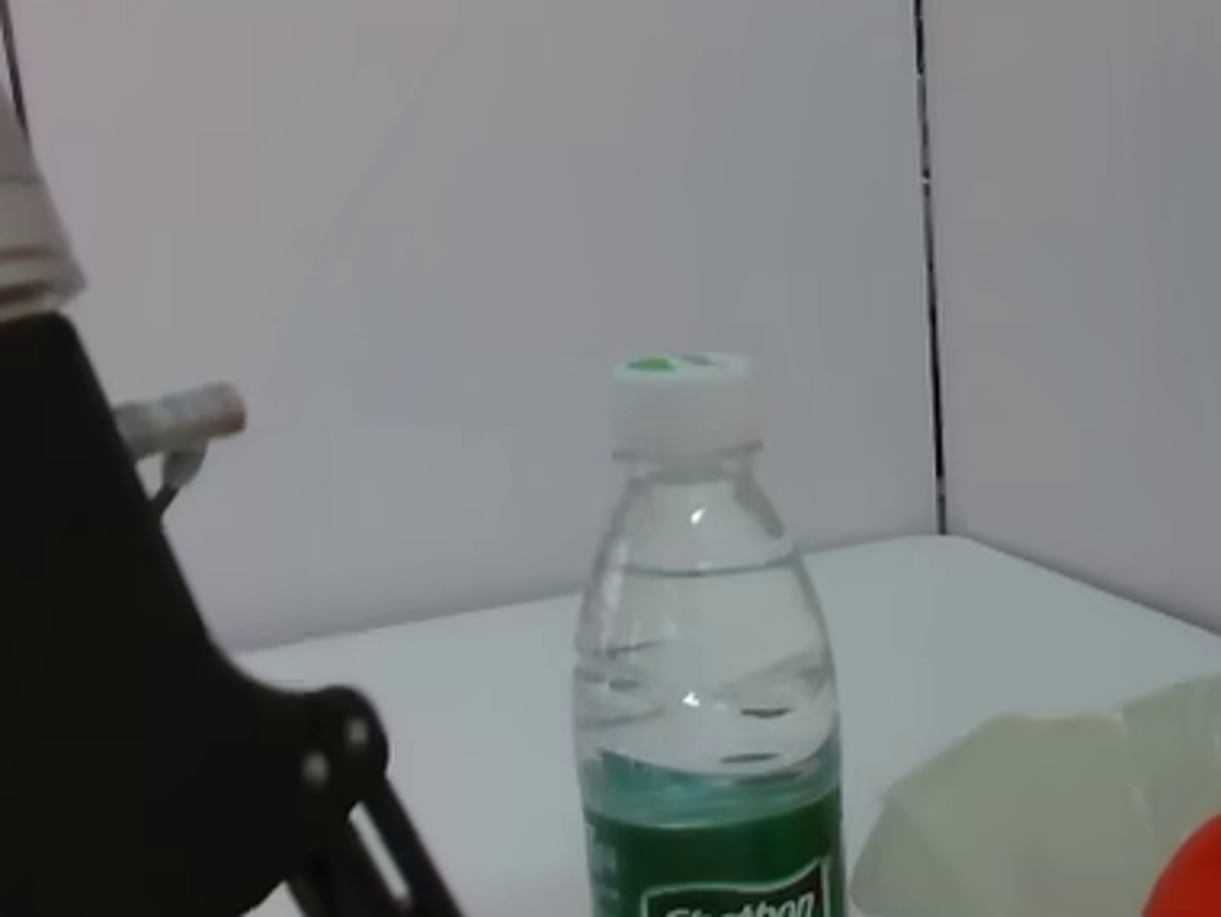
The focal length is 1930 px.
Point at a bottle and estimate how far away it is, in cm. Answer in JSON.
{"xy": [709, 706], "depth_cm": 41.7}
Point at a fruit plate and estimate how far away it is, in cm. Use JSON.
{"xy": [1014, 860], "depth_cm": 52.0}
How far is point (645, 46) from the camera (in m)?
0.896
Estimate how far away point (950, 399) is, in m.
0.996
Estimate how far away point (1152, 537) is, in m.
0.867
